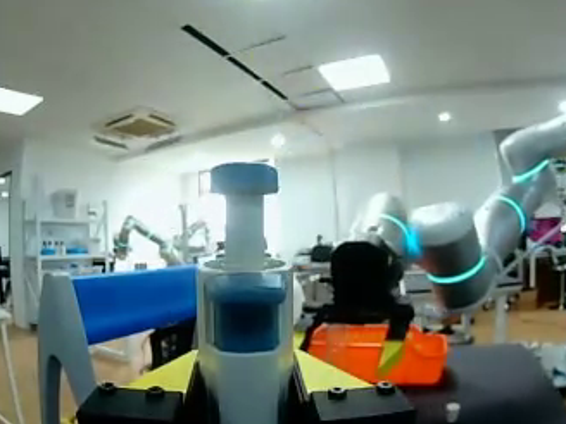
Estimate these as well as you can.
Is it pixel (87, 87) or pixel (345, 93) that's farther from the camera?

pixel (345, 93)

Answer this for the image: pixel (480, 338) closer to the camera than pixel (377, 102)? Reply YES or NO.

YES.

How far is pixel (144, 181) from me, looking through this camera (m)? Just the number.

5.85

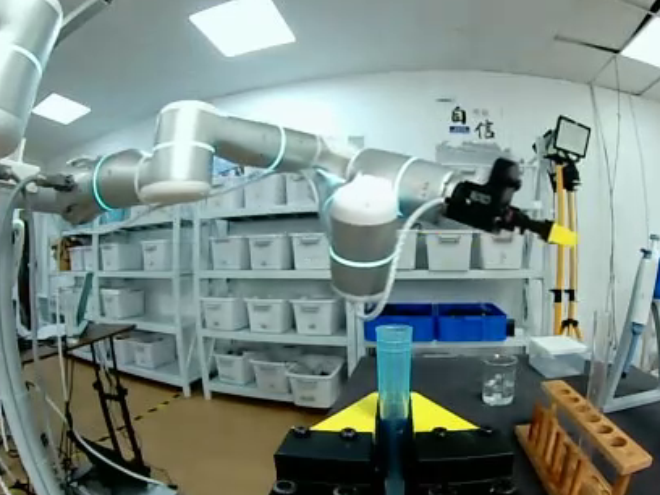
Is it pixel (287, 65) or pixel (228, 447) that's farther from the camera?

pixel (287, 65)

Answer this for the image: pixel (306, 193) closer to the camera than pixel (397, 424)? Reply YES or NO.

NO.

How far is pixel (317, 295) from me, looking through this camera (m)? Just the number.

2.56

